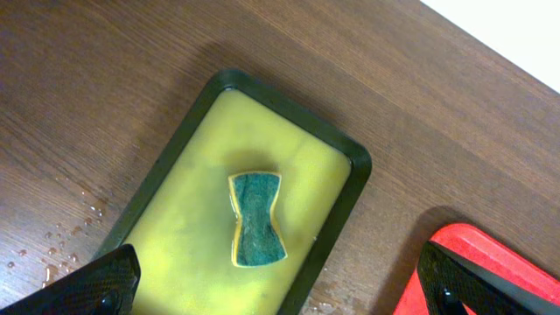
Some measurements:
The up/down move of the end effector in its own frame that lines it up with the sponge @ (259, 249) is 5.1 in down.
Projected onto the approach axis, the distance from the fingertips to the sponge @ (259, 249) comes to 5.5 in.
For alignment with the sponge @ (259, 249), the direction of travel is left.
